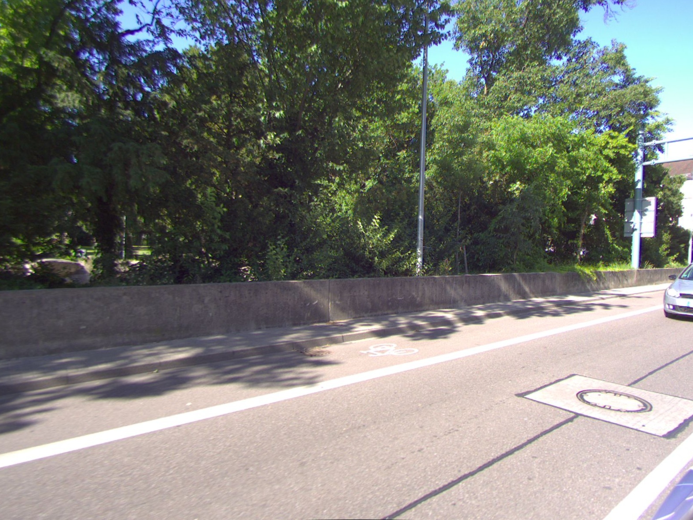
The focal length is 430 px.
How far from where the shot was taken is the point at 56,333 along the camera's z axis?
5787mm

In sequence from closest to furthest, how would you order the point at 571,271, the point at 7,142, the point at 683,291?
the point at 7,142 → the point at 683,291 → the point at 571,271

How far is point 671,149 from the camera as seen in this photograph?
70.7ft

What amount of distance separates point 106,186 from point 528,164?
15.3 meters

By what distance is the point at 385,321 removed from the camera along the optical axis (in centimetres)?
868

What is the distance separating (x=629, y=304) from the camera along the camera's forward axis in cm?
1288

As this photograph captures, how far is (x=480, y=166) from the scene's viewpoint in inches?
600

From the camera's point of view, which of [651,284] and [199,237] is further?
[651,284]

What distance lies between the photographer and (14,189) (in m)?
6.87

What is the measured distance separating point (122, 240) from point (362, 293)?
183 inches

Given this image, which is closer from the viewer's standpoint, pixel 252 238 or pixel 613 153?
pixel 252 238

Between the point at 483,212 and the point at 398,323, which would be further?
the point at 483,212

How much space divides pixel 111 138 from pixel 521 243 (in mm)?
12770

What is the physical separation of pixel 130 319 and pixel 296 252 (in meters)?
3.59

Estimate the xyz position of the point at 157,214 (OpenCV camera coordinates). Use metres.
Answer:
(-3.47, -0.81, 8.01)

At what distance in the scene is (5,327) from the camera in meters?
5.46

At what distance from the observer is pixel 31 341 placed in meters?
5.63

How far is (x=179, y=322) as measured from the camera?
6767 millimetres

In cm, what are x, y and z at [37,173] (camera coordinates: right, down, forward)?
(-487, -131, 691)

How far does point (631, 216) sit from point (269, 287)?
21.3 meters

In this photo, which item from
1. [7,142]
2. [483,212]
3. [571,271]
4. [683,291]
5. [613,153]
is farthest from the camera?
[613,153]

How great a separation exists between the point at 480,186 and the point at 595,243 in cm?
1072

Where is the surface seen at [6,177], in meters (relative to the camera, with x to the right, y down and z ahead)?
(-5.77, -1.35, 7.47)
